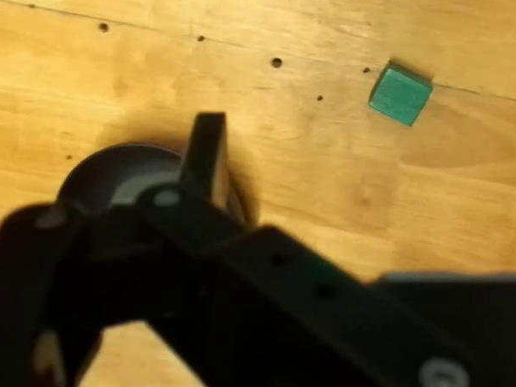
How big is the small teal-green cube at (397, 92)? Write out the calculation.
True size ≈ 4.1 cm
Edges: (377, 82), (423, 105)
Apparent size = √((423 - 377)² + (105 - 82)²) = 51 px
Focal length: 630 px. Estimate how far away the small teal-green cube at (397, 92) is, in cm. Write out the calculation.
Distance = focal length · true size / apparent size = 630 · 4.1 / 51 = 50.6 cm
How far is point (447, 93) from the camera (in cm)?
52.3
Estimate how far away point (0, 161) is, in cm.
61.1
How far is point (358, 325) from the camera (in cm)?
7.5
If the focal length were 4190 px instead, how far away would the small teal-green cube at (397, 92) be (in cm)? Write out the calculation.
Distance = focal length · true size / apparent size = 4190 · 4.1 / 51 = 336.8 cm
